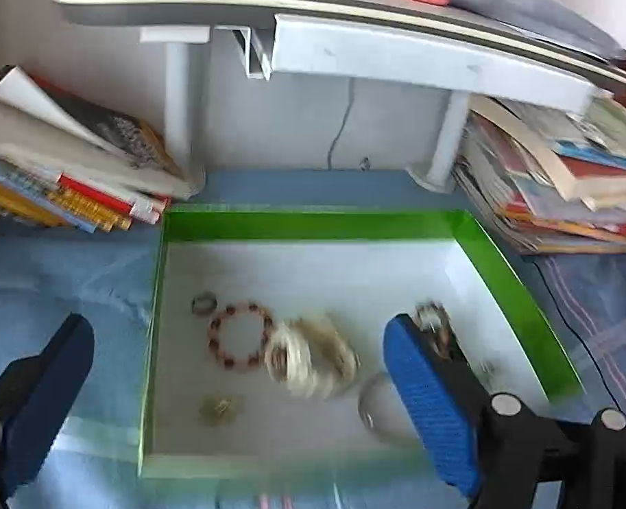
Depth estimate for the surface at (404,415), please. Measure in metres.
0.286 metres
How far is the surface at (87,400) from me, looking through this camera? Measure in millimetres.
246 millimetres
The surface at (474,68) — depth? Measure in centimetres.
21.8 centimetres
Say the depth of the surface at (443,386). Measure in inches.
3.4 inches
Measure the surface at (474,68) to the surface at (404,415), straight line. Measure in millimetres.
233 millimetres
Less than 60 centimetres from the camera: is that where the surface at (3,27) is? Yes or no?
yes
